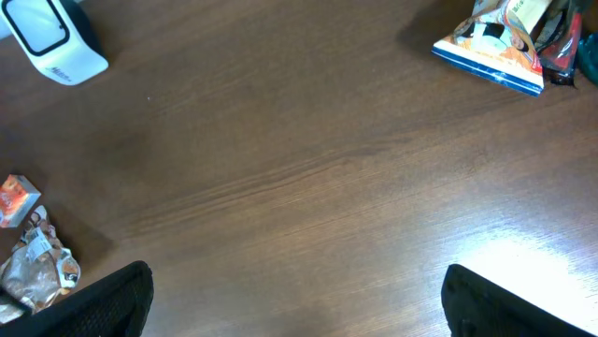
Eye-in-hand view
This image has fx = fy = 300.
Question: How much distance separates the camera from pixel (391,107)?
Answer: I'd say 44.4 centimetres.

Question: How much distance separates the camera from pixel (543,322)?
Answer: I'd say 6.0 centimetres.

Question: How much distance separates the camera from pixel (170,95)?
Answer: I'd say 49.2 centimetres.

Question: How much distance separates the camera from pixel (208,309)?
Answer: I'd say 46.9 centimetres.

